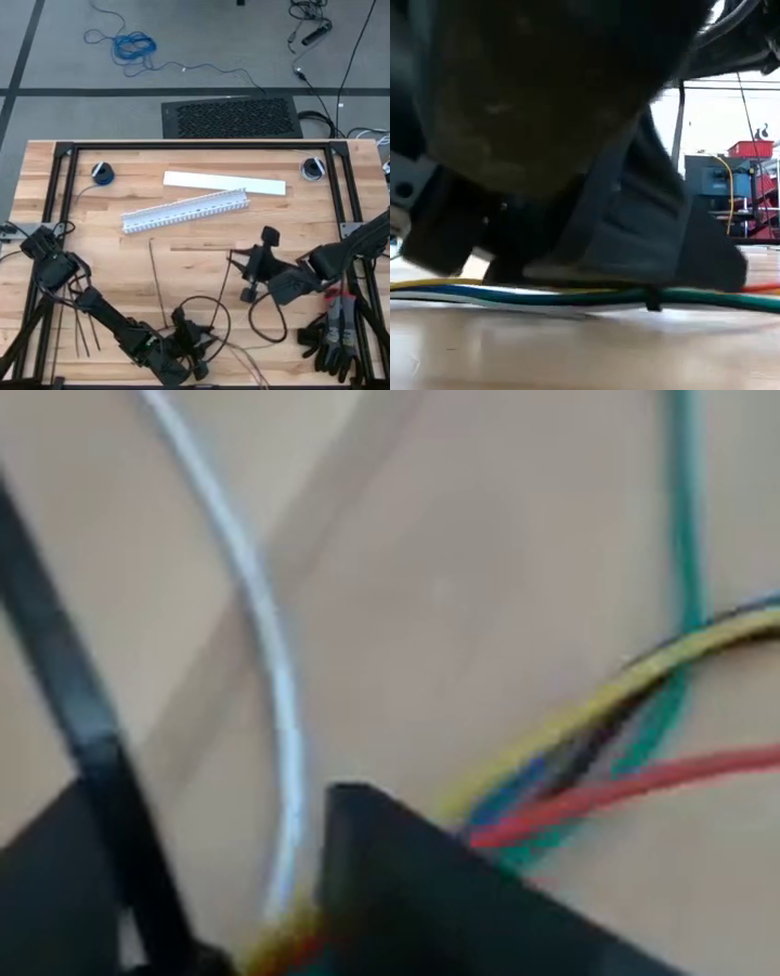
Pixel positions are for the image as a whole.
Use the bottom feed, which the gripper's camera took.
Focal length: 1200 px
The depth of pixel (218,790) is 13.1 cm.
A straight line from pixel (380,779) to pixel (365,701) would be 1.1 cm long.
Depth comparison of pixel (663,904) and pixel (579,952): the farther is pixel (663,904).
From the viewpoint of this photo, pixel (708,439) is 21.8 cm away.
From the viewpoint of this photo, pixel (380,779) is 14.1 cm away.
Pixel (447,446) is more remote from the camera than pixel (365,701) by 4.2 cm.
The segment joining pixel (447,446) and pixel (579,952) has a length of 12.5 cm.
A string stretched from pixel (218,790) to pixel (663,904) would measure 5.3 cm.
